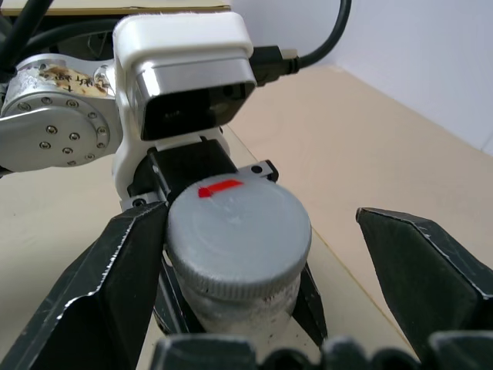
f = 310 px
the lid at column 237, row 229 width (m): 0.045
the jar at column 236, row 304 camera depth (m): 0.087
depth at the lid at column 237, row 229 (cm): 9.6
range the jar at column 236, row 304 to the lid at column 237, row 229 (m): 0.022
